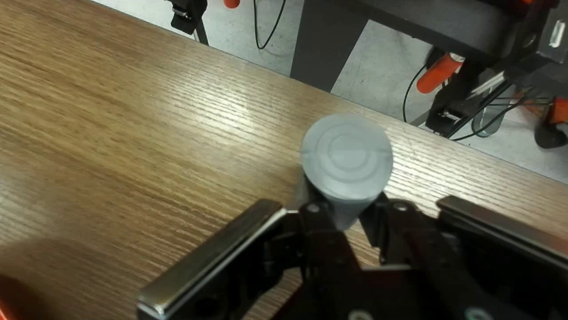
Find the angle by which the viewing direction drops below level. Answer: approx. 82°
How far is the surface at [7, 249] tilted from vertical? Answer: approx. 90°
